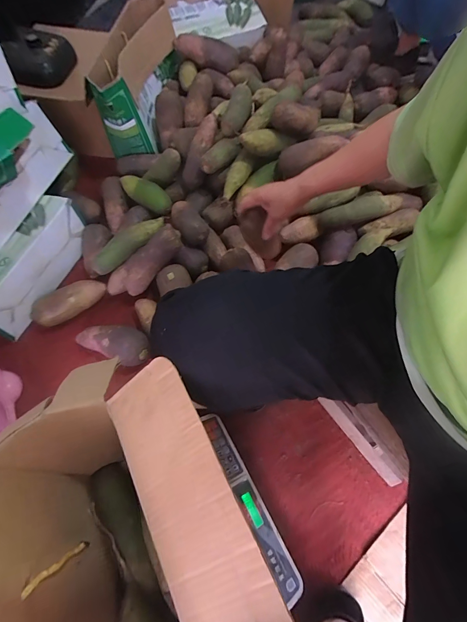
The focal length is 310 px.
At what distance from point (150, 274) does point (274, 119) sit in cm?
48.2

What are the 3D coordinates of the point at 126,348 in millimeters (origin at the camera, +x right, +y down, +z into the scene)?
(-229, 81, 637)

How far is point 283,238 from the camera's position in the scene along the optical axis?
0.766 metres

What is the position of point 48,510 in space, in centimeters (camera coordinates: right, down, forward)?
(-21.9, 23.6, 34.3)

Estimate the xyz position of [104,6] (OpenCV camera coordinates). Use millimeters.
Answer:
(-574, -1331, 1378)

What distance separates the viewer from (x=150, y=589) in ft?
1.312

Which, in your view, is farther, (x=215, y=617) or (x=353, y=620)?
(x=353, y=620)

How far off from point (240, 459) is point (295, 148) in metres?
0.726

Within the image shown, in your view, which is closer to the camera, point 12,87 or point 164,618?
point 164,618

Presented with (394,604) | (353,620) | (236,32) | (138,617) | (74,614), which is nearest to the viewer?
(74,614)

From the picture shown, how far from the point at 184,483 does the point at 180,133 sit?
0.883m

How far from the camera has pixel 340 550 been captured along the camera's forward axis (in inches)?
21.91

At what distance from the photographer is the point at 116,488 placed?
1.529 feet

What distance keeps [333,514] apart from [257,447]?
0.597 ft

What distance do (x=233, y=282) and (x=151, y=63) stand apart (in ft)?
3.345

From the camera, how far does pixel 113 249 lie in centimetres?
72.7

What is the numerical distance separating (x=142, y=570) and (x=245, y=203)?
0.604m

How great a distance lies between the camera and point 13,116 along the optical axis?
572mm

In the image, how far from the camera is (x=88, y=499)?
427 mm

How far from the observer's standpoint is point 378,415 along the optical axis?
46.5 centimetres

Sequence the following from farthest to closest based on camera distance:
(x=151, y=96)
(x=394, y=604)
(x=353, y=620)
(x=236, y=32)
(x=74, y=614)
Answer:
(x=236, y=32) > (x=151, y=96) > (x=394, y=604) > (x=353, y=620) > (x=74, y=614)

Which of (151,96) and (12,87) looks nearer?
(12,87)

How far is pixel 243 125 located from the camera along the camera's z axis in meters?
0.823
